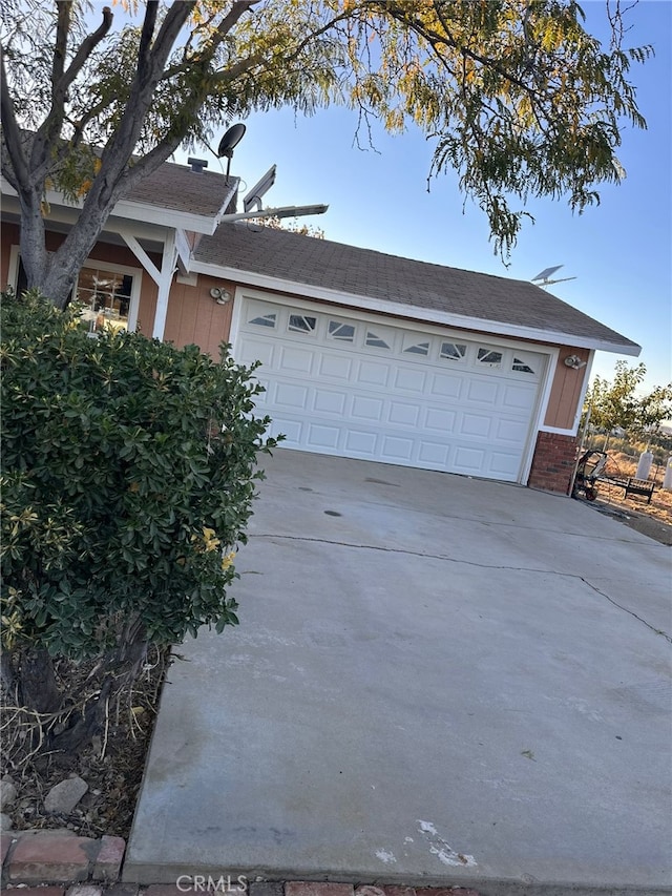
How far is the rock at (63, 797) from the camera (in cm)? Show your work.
Endpoints: (78, 776), (51, 814)
Physical size ≈ 16.6 cm
Size in pixels = √((78 - 51)² + (814 - 776)²) = 47 px
Focal length ≈ 650 px
Depth = focal length × physical size / size in pixels = 650 × 16.6 / 47 = 229.6 cm
